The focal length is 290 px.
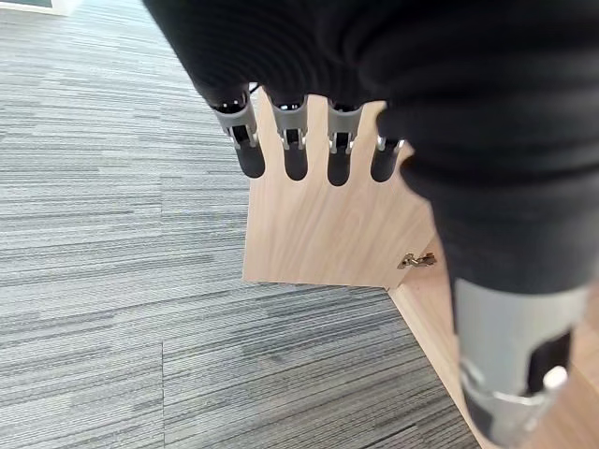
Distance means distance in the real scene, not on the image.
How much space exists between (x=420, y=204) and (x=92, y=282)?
0.551m

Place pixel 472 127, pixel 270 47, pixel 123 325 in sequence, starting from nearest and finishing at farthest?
pixel 472 127
pixel 270 47
pixel 123 325

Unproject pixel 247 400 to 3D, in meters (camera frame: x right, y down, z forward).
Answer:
(-0.084, 0.229, 0.425)

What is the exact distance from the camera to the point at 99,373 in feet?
1.337

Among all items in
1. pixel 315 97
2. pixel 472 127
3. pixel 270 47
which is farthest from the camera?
pixel 315 97

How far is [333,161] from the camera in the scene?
0.567ft

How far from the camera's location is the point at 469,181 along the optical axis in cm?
5.4

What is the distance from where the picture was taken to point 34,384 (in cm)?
38.2

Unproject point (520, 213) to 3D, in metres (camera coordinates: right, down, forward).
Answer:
(0.037, -0.005, 0.051)

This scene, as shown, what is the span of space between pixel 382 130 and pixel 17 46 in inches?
63.76

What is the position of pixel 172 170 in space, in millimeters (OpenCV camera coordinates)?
(-343, -184, 760)

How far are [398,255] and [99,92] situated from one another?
1071mm

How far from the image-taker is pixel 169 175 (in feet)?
2.442

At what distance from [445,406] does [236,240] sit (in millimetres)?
489

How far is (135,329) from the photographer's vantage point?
459 millimetres

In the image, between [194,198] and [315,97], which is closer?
[315,97]

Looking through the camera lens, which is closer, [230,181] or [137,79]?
[230,181]

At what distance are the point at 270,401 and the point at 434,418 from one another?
26.1 cm

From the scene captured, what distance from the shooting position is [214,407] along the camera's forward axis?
41.0cm

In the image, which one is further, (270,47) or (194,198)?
(194,198)

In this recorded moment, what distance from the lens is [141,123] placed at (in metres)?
0.881

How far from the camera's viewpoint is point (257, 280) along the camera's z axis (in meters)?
0.535

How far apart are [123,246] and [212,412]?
0.353 metres
